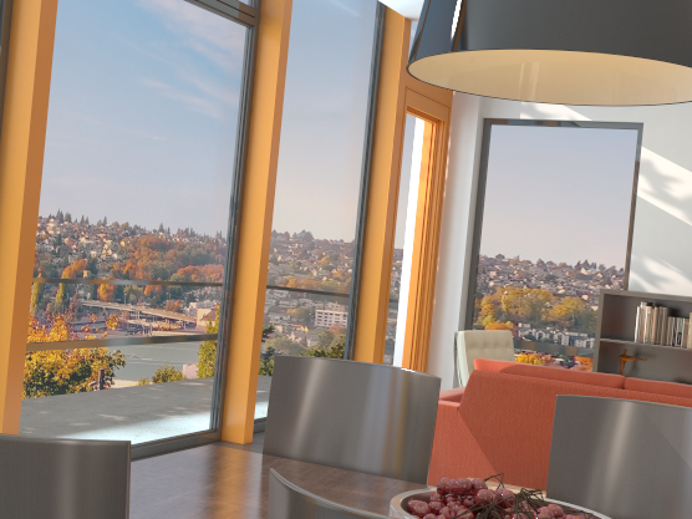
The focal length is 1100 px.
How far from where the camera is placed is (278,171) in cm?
744

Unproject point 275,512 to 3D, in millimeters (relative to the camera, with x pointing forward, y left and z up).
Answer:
(1398, 89, -320)

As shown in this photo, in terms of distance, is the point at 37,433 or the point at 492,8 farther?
the point at 37,433

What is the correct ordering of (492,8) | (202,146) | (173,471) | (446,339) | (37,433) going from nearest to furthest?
(492,8)
(173,471)
(37,433)
(202,146)
(446,339)

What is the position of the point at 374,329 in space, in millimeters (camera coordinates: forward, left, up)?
(8707, -219, -549)

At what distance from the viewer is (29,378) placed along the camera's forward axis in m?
5.34

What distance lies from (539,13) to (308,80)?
238 inches

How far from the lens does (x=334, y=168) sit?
821cm

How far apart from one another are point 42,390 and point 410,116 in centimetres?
469

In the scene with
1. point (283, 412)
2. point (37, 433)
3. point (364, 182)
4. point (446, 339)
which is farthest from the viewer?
point (446, 339)

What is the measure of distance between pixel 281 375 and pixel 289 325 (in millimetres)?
4824

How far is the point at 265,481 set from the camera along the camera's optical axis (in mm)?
2561

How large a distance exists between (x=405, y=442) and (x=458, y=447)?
2.07 meters

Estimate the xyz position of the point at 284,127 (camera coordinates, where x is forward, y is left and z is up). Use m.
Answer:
(7.46, 0.42, 0.89)

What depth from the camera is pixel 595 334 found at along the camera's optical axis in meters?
8.74

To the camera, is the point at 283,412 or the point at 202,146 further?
the point at 202,146

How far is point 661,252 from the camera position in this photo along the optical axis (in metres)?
9.21

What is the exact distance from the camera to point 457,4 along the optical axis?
184cm

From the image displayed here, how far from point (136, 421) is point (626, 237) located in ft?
16.2

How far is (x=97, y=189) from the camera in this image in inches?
224

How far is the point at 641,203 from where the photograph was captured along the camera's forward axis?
9.30 m

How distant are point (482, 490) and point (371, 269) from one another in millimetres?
6713

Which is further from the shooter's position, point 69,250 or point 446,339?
point 446,339
